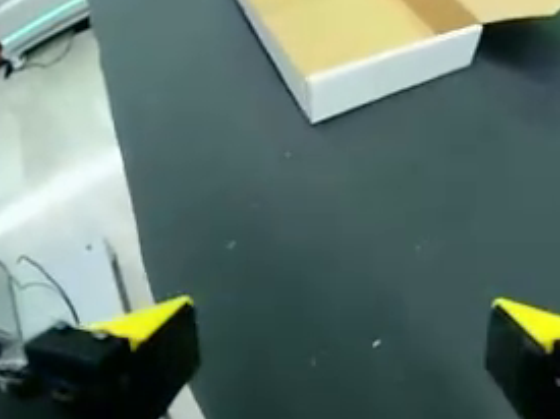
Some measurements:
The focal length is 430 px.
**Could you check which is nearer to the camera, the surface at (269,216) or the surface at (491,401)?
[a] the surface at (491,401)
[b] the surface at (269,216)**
a

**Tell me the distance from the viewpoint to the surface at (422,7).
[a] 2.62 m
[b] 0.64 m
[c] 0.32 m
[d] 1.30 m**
c

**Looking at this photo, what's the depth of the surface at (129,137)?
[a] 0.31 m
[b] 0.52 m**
a

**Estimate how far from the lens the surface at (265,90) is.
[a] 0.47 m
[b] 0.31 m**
b

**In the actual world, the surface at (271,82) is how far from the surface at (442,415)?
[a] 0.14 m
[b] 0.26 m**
b

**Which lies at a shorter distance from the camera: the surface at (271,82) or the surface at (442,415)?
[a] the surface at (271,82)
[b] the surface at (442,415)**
b

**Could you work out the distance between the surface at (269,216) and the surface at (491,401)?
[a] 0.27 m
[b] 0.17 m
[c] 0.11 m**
b

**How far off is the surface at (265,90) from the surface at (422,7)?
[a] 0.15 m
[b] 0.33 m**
a

